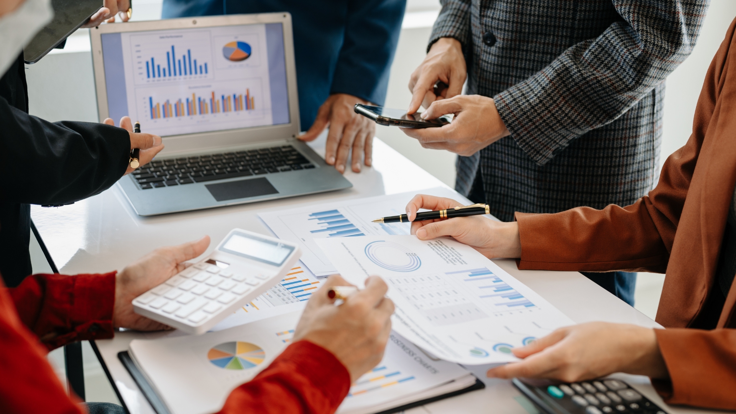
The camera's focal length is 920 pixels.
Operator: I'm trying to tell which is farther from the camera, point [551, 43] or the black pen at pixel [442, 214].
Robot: point [551, 43]
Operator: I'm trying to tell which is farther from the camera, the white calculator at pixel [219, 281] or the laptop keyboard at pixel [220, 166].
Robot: laptop keyboard
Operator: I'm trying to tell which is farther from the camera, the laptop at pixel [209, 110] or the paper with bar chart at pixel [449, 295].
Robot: laptop
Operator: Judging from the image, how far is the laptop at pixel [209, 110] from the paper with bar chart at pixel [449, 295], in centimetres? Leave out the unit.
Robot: 59.1
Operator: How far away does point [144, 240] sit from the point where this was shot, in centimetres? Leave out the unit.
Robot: 115.9
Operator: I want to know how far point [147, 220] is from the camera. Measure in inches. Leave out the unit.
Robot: 47.7
